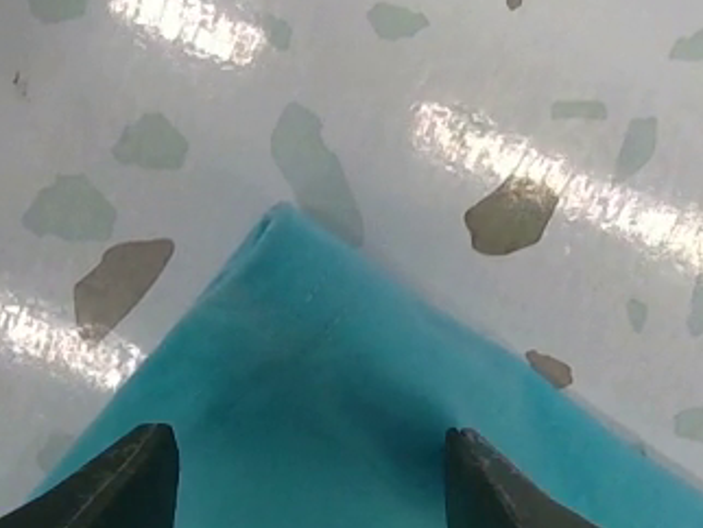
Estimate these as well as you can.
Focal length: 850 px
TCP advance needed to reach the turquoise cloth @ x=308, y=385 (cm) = 2.1
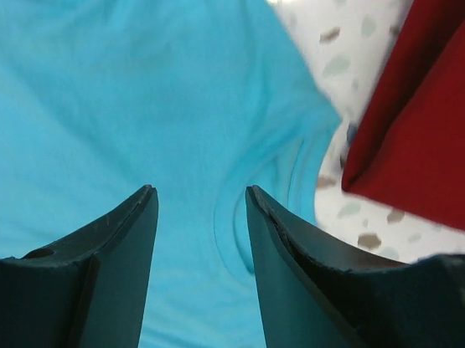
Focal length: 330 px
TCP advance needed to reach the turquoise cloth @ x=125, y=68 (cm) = 11.5
